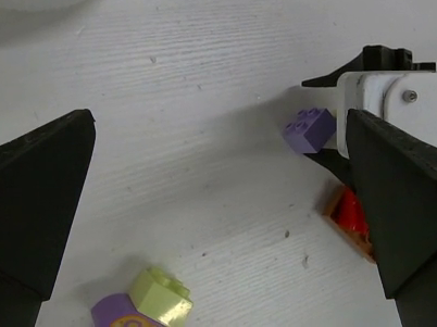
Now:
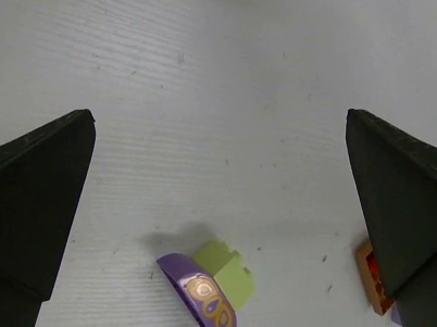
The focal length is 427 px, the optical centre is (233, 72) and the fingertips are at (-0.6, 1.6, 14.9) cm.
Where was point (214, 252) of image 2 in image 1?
[141, 283]
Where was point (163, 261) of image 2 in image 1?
[95, 310]
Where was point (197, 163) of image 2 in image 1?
[97, 204]
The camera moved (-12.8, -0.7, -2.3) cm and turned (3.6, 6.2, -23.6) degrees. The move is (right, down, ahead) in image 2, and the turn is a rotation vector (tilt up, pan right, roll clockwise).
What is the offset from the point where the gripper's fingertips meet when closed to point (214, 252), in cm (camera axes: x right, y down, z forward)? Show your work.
In image 1: (141, 283)
Lens distortion: small
With the camera's turn undone = (141, 283) rotated by (-3.6, -6.2, 23.6) degrees = (-1, 257)
Disparity in x = -1 − 214 = -215 px
Pixels from centre = -1 − 233 = -234 px
Depth = (focal length × move right − pixels from centre × move ahead) ÷ disparity = (427 × (-12.8) − (-234) × (-2.3)) ÷ (-215) = (-5465.6 − 538.2) ÷ (-215) = -6003.8 ÷ (-215) = 27.9 cm
Right of the camera = (x − centre x) × depth ÷ focal length = (214 − 233) × 27.9 ÷ 427 = -1.2 cm
Down from the camera = (y − centre y) × depth ÷ focal length = (252 − 72) × 27.9 ÷ 427 = 11.8 cm
Offset = (right, down, depth) − fingertips = (-1.2, 11.8, 27.9) − (-0.6, 1.6, 14.9) = (-0.6, 10.2, 13.0) cm
Is that point where the fingertips would close? no
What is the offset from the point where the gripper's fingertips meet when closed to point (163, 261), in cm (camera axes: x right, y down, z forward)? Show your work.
In image 1: (95, 310)
Lens distortion: small
With the camera's turn undone = (95, 310) rotated by (-3.6, -6.2, 23.6) degrees = (-62, 267)
Disparity in x = -62 − 163 = -225 px
Pixels from centre = -62 − 233 = -295 px
Depth = (focal length × move right − pixels from centre × move ahead) ÷ disparity = (427 × (-12.8) − (-295) × (-2.3)) ÷ (-225) = (-5465.6 − 678.5) ÷ (-225) = -6144.1 ÷ (-225) = 27.3 cm
Right of the camera = (x − centre x) × depth ÷ focal length = (163 − 233) × 27.3 ÷ 427 = -4.5 cm
Down from the camera = (y − centre y) × depth ÷ focal length = (261 − 72) × 27.3 ÷ 427 = 12.1 cm
Offset = (right, down, depth) − fingertips = (-4.5, 12.1, 27.3) − (-0.6, 1.6, 14.9) = (-3.9, 10.5, 12.4) cm
Is that point where the fingertips would close? no
